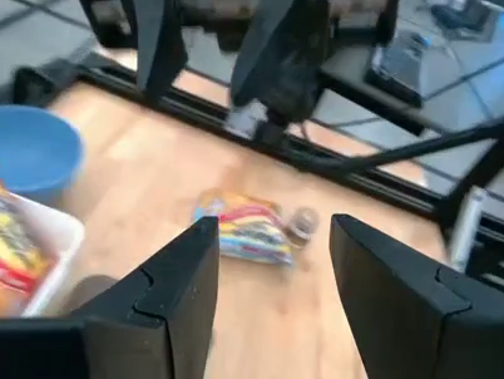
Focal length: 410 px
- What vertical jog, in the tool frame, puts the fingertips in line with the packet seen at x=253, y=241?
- 230mm down
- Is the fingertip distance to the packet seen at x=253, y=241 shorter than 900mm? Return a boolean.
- true
